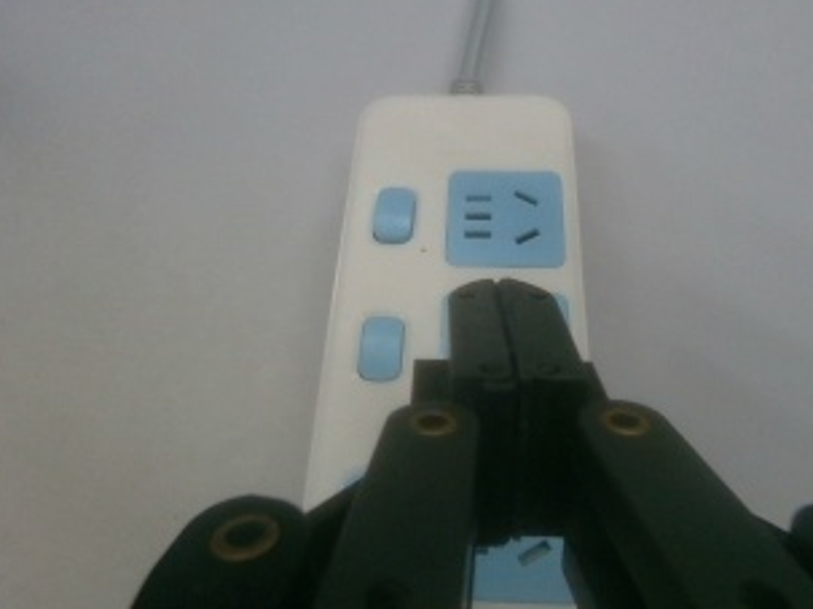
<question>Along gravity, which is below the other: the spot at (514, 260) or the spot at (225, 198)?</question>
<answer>spot at (225, 198)</answer>
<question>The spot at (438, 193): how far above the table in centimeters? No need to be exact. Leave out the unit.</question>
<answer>3</answer>
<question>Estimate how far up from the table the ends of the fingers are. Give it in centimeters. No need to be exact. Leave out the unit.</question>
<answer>7</answer>
